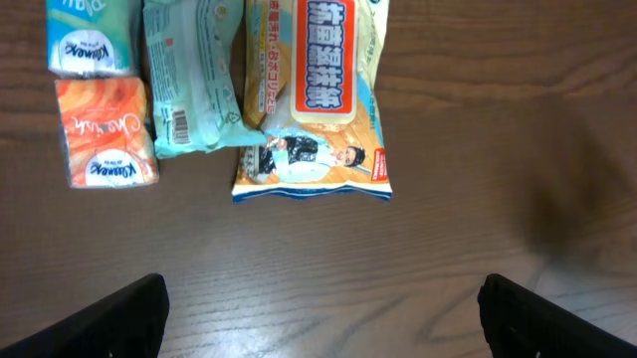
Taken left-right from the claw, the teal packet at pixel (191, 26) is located 8.6 cm left.
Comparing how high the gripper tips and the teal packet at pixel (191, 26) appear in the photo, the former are lower.
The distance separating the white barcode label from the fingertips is 18.1 cm.
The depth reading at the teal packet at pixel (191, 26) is 21.5 cm.
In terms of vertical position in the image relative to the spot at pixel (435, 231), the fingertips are further down.
